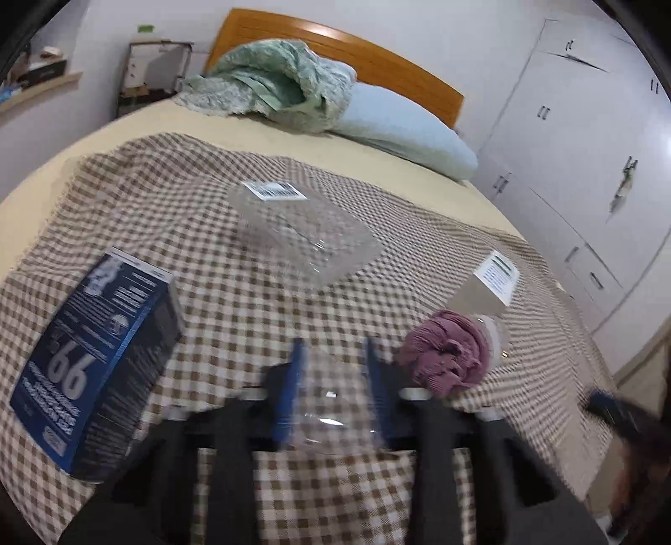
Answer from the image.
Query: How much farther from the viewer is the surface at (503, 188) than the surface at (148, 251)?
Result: about 137.5cm
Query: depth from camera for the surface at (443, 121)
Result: about 148.7cm
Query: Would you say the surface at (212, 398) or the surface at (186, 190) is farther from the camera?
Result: the surface at (186, 190)
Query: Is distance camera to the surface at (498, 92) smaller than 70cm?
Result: no
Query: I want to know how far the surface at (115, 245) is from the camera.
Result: about 18.1cm
